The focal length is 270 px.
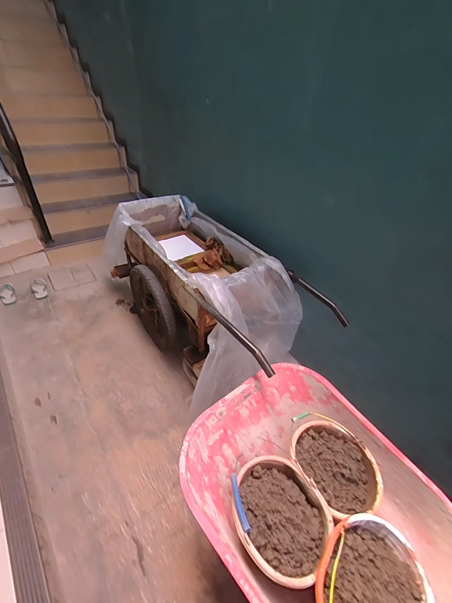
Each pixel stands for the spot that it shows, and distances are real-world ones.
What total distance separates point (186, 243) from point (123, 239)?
0.43 m

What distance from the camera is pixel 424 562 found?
82.3cm

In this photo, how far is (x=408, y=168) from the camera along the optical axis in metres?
0.69

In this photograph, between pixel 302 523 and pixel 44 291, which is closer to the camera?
pixel 302 523

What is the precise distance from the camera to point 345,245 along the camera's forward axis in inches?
48.23

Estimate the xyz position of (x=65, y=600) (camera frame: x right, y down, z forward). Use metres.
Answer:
(-0.566, 1.056, 0.957)

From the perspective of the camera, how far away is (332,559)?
0.69m

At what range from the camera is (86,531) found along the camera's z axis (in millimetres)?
1103

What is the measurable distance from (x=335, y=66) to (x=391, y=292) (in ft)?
2.96

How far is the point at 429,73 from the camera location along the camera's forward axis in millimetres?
616

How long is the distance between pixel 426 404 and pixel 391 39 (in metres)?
1.39

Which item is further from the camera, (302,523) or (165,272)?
(165,272)

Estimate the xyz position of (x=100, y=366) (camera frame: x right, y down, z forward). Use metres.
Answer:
(-0.768, 0.396, 1.660)

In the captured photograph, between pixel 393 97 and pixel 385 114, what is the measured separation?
4.2 centimetres

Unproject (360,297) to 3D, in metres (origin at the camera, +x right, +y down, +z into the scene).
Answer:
(0.664, -0.021, 1.338)

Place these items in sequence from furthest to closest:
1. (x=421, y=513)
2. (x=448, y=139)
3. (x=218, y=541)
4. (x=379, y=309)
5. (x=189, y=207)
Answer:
(x=189, y=207) > (x=379, y=309) > (x=421, y=513) > (x=218, y=541) > (x=448, y=139)

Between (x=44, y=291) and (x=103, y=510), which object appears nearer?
(x=103, y=510)

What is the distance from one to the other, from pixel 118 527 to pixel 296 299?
4.327 feet

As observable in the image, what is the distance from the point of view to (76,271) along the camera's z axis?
8.000 ft

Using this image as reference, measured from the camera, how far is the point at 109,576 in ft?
3.33

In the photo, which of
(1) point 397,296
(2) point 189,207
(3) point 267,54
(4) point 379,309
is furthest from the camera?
(2) point 189,207

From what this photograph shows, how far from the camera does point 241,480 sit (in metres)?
0.83

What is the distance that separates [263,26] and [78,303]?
207.5cm
